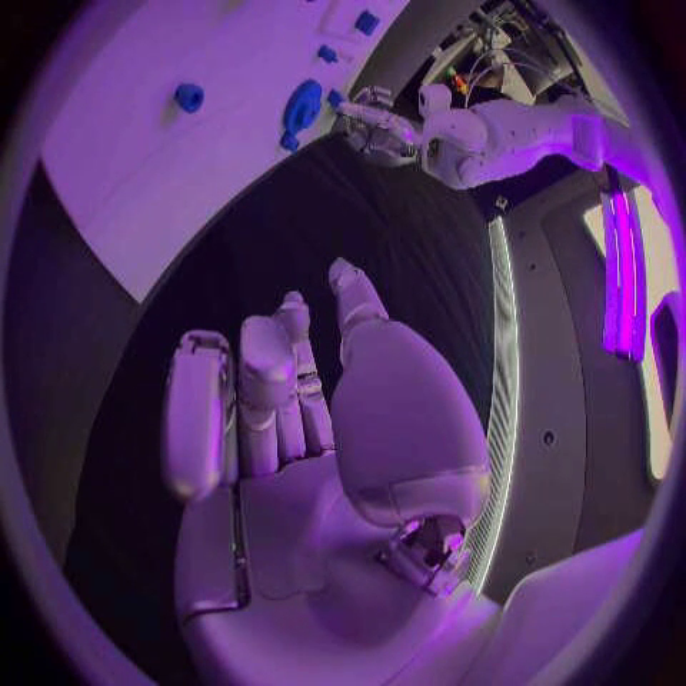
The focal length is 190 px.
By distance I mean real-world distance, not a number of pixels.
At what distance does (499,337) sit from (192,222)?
199.7 cm

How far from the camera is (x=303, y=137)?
23.4 centimetres

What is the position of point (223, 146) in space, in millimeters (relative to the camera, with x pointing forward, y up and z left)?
(120, 143, 103)

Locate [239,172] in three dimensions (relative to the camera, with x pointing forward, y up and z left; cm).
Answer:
(16.9, 15.6, 11.2)

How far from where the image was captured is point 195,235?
0.17m

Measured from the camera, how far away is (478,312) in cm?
126.0

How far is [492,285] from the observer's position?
1.57 metres

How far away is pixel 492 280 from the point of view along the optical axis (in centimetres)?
159.9

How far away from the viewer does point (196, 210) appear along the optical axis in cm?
14.6

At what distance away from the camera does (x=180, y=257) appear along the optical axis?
16.6 centimetres

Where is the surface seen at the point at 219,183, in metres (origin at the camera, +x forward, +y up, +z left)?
(0.152, 0.134, 0.124)

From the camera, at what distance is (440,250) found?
1.10 metres

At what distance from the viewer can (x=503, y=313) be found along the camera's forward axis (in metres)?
1.45
